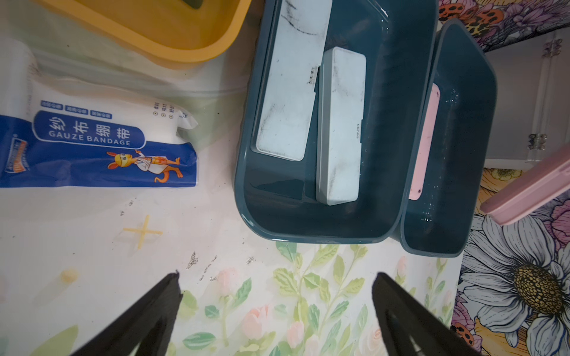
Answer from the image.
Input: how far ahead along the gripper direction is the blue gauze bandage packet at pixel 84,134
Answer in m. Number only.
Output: 0.079
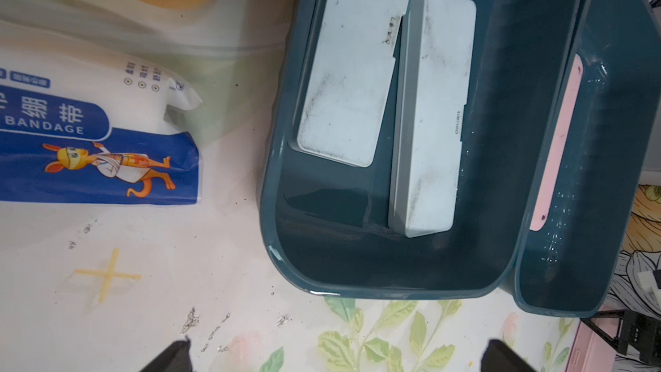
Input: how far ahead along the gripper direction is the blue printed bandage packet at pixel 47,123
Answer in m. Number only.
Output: 0.070
